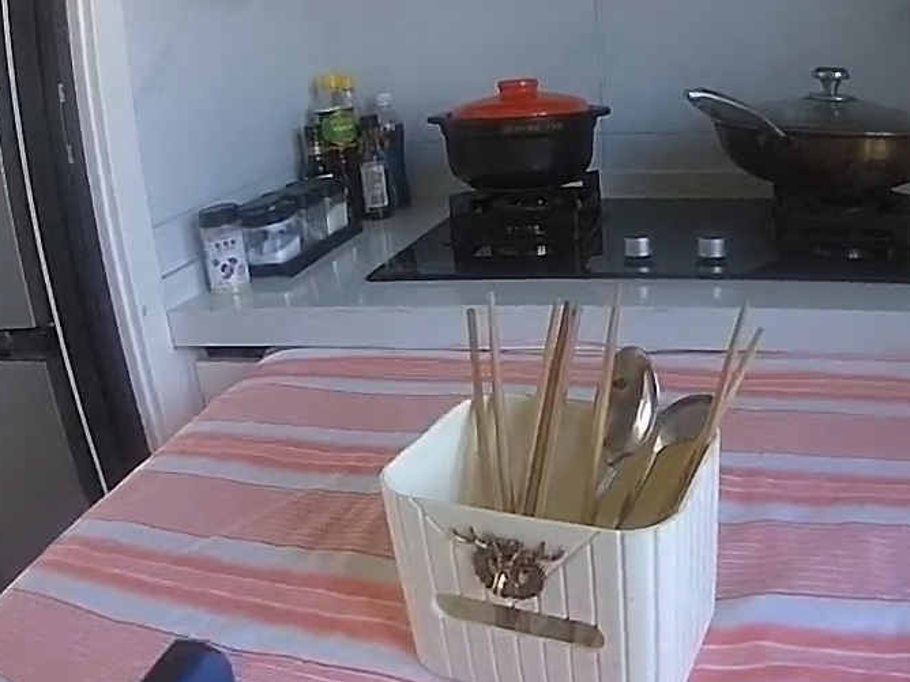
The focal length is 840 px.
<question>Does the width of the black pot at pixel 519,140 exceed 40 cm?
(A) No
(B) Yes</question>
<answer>A</answer>
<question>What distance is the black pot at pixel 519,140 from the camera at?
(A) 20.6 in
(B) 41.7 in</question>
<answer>B</answer>
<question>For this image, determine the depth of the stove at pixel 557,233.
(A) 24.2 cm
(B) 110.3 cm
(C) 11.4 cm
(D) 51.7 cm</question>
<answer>B</answer>
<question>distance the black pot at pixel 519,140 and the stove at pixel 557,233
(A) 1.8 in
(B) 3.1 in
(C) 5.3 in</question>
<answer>C</answer>
